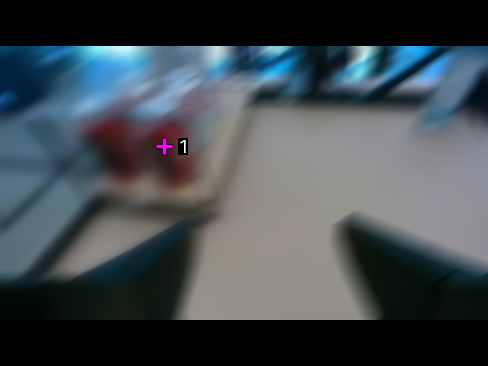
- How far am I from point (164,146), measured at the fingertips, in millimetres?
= 244
